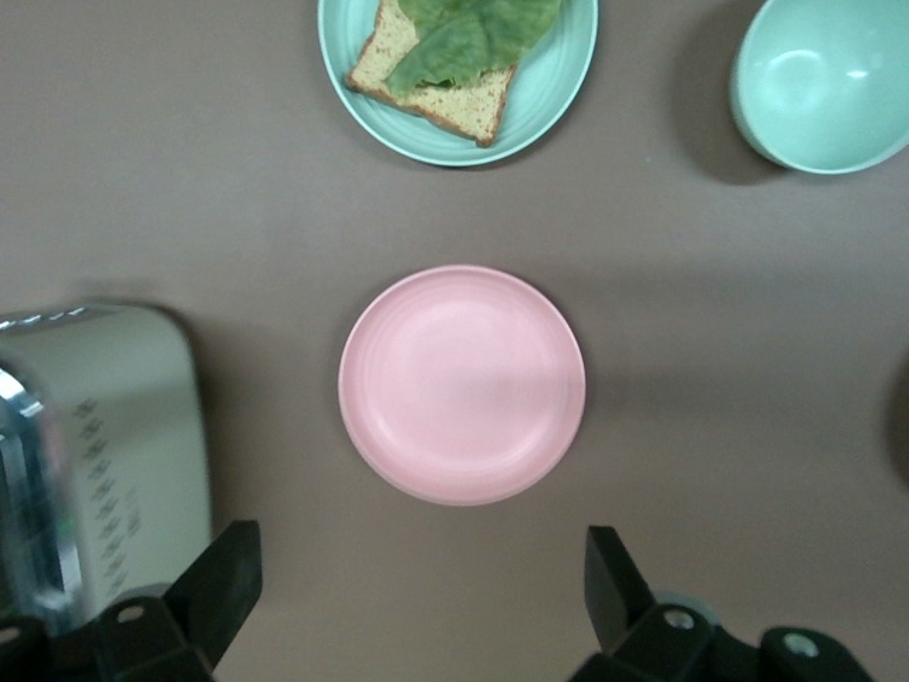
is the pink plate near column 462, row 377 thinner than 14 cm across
no

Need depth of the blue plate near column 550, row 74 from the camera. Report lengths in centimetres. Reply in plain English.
Its depth is about 40.5 cm.

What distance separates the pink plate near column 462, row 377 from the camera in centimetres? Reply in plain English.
Depth: 45.5 cm.

